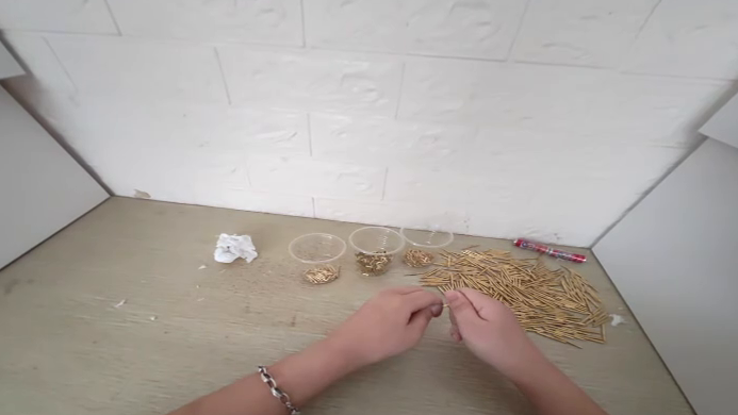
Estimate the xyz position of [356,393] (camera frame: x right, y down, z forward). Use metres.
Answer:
(-0.011, 0.222, 0.273)

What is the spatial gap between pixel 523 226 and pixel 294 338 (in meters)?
0.391

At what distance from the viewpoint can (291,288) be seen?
1.305 ft

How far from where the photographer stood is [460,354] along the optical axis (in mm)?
322

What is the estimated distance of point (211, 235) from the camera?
498 mm

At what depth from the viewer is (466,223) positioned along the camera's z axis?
0.525m

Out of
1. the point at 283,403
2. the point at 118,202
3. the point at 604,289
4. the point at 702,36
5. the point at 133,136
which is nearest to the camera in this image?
the point at 283,403

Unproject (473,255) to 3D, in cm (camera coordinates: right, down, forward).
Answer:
(15.0, 9.3, 48.5)

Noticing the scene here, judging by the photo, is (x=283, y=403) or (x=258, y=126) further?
(x=258, y=126)

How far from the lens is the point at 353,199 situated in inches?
20.62

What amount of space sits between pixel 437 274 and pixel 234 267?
268 millimetres

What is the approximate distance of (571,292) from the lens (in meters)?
0.424

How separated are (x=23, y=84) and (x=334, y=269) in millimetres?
494

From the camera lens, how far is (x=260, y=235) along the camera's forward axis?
50.2cm

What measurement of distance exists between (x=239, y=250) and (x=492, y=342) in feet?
1.093

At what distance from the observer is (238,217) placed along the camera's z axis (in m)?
0.548

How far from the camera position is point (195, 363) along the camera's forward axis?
0.294 meters

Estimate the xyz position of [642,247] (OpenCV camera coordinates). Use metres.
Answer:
(0.354, 0.071, 0.442)

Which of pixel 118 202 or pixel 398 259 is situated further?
pixel 118 202

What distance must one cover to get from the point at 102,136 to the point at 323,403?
0.555 metres

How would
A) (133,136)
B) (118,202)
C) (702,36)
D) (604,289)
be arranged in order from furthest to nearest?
(118,202) > (133,136) > (604,289) > (702,36)

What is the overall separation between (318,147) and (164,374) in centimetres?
37.8

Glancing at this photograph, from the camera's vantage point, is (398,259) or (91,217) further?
(91,217)
